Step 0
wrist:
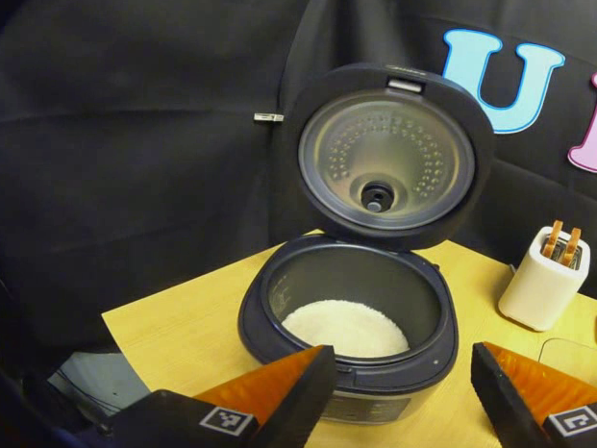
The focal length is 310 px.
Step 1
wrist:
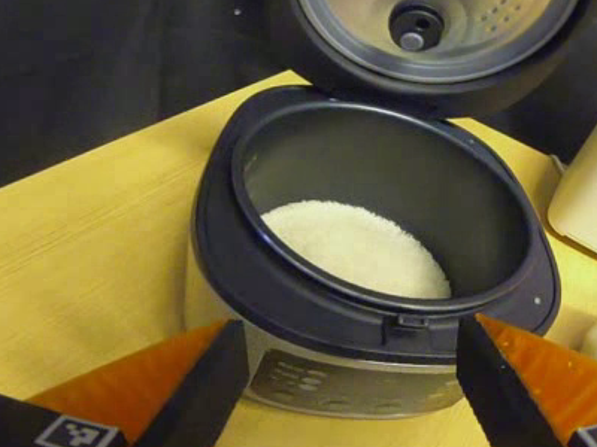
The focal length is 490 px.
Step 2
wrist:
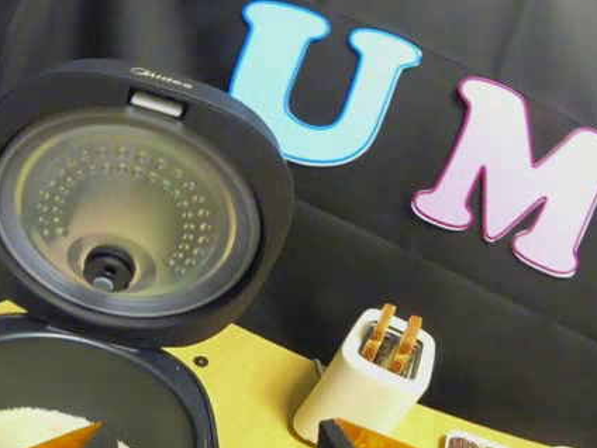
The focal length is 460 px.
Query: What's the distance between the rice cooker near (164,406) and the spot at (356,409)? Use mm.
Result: The 3D distance between the rice cooker near (164,406) and the spot at (356,409) comes to 266 mm.
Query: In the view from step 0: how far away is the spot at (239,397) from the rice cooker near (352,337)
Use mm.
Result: The 3D distance between the rice cooker near (352,337) and the spot at (239,397) comes to 309 mm.
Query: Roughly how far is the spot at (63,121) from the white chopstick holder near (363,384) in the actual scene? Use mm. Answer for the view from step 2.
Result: Taking depth into account, the spot at (63,121) and the white chopstick holder near (363,384) are 447 mm apart.
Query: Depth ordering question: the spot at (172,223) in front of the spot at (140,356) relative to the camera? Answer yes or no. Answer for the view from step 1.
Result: No
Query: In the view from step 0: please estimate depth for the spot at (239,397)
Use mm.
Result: In camera coordinates, the spot at (239,397) has a depth of 98 mm.
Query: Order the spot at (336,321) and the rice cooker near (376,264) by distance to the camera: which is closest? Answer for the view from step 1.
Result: Looking at the spot at (336,321) and the rice cooker near (376,264), the camera sits closer to the spot at (336,321).
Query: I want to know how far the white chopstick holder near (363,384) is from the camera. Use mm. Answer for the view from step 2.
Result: Along the camera's viewing axis, the white chopstick holder near (363,384) is 503 mm out.
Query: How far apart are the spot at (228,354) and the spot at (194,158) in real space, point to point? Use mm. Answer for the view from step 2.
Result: The spot at (228,354) and the spot at (194,158) sit about 515 mm from each other.
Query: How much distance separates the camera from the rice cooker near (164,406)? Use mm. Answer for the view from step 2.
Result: Looking through the camera, the rice cooker near (164,406) is about 337 mm away.
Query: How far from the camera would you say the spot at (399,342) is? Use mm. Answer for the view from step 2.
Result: The camera is separated from the spot at (399,342) by 565 mm.
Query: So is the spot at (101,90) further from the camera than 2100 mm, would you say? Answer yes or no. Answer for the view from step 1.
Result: No
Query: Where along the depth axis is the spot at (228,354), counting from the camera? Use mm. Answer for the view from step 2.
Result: The camera sees the spot at (228,354) at a depth of 703 mm.
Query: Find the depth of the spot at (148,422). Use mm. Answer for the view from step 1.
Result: The distance from the camera to the spot at (148,422) is 97 mm.
